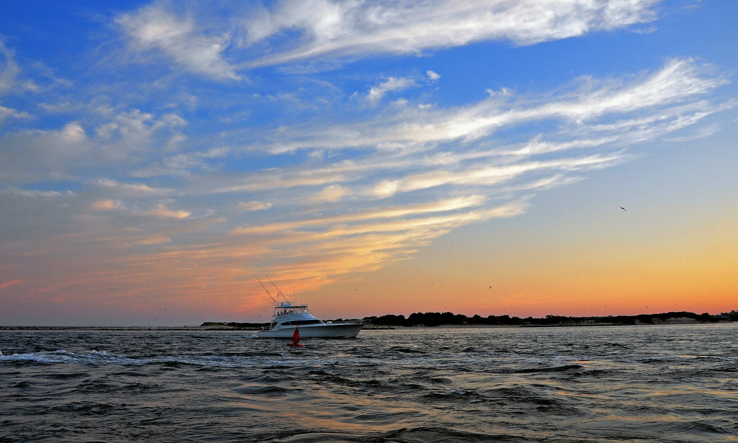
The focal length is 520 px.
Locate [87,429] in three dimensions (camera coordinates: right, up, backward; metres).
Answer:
(-5.48, -4.06, -10.12)

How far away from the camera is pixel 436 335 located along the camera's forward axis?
73750 millimetres

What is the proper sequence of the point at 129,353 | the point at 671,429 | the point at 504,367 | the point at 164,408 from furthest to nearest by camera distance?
1. the point at 129,353
2. the point at 504,367
3. the point at 164,408
4. the point at 671,429

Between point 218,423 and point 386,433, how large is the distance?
358 centimetres

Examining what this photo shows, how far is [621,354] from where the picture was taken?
28.8 metres

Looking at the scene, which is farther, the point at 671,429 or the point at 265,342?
the point at 265,342

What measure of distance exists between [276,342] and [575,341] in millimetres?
28612

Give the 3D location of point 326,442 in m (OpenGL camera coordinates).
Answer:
(-0.72, -3.78, -8.89)

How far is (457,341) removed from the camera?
49.7 m

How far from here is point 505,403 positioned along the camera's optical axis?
42.3 feet

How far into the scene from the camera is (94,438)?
9391 mm

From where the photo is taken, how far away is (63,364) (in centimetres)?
2458

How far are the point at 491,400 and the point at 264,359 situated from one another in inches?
726

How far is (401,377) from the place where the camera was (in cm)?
1900

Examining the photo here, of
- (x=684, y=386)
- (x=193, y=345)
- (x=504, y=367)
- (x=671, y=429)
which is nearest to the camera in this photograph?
(x=671, y=429)

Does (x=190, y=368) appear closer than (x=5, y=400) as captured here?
No

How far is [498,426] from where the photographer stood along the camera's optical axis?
10289mm

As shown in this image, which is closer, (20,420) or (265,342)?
(20,420)

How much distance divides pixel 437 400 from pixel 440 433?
401cm

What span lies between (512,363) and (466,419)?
14561 millimetres

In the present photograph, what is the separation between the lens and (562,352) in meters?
31.4

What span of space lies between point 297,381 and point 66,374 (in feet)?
31.4

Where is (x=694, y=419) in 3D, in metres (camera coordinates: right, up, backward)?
(6.70, -4.07, -10.68)
